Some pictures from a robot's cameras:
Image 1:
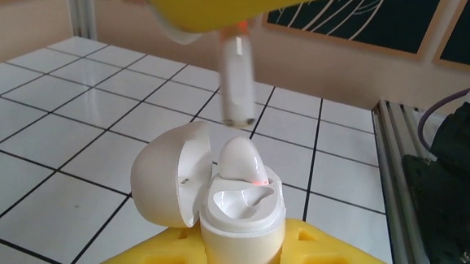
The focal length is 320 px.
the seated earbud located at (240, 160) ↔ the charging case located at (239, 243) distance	2.7 centimetres
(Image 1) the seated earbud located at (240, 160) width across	1.2 centimetres
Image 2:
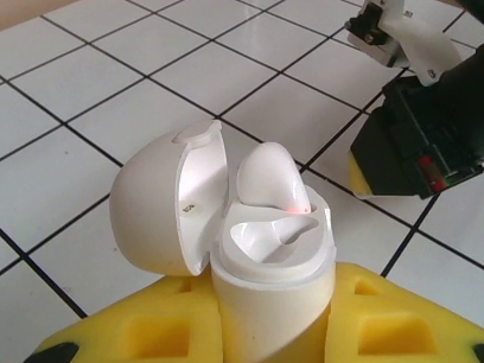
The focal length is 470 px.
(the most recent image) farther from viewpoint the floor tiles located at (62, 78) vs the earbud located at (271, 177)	the floor tiles
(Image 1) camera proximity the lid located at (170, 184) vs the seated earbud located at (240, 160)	the lid
